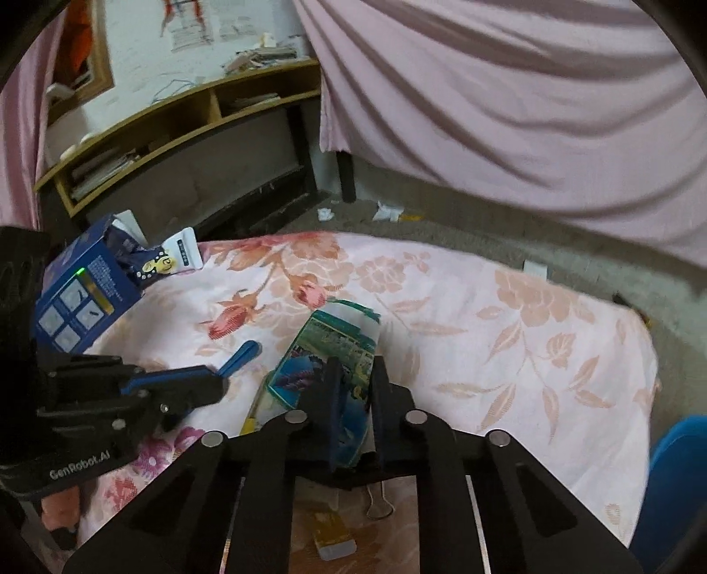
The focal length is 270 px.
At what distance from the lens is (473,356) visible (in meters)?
0.135

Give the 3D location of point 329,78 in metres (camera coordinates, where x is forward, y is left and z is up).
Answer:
(0.748, 0.074, 0.776)

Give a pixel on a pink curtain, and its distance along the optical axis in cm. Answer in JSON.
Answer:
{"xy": [508, 97], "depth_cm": 51.6}

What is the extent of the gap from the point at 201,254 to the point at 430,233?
90.2 cm

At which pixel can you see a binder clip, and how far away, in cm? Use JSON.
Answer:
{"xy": [378, 504], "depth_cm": 9.2}

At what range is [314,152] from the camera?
1229mm

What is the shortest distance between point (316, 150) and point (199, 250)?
116.4 centimetres

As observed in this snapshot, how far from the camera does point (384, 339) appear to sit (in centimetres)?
15.6

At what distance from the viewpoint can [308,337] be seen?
129 millimetres

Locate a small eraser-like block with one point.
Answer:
[334, 537]

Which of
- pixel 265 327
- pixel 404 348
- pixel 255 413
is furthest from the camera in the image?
pixel 265 327

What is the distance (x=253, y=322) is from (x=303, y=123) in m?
1.294

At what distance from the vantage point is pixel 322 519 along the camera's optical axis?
84 mm

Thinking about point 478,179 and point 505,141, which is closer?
point 505,141

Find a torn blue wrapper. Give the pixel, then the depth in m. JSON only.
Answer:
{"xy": [155, 263], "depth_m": 0.207}

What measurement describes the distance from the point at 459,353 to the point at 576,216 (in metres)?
0.791

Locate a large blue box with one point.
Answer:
(84, 292)

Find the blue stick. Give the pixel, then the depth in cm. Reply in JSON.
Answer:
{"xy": [241, 356], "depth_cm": 15.1}

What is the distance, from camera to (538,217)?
2.460 feet

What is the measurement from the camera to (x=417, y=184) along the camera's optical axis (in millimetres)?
1008

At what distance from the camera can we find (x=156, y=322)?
171 mm

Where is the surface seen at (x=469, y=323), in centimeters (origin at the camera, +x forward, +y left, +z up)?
(14.7, -6.9, -1.7)

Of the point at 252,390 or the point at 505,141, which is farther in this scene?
the point at 505,141
